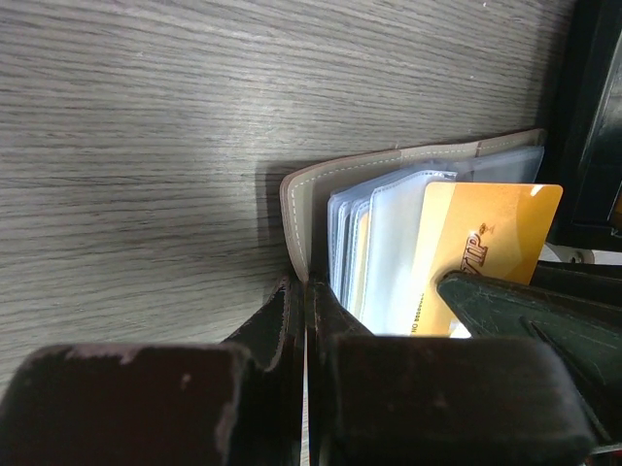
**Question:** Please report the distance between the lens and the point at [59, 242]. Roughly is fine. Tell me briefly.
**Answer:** The point at [59, 242] lies at roughly 10 centimetres from the camera.

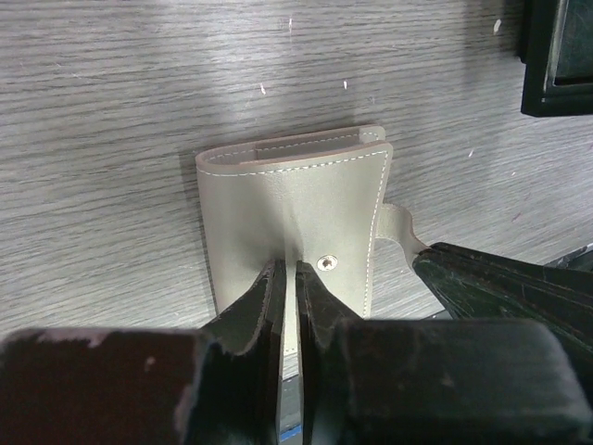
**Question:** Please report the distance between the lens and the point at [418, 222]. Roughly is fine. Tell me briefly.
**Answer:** The point at [418, 222] lies at roughly 21 centimetres from the camera.

